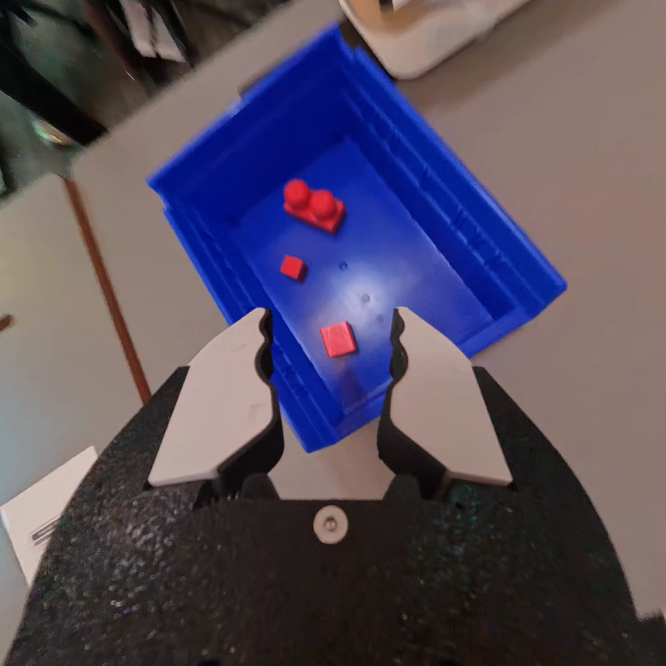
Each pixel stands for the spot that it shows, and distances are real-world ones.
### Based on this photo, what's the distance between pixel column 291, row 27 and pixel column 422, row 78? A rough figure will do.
roughly 19 centimeters

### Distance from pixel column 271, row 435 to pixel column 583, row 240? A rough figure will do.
roughly 35 centimeters

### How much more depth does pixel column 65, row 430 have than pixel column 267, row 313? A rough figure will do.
roughly 25 centimeters

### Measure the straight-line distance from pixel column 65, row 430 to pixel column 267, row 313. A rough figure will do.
roughly 44 centimeters

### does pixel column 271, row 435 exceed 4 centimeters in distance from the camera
yep

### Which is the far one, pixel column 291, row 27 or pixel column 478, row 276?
pixel column 291, row 27

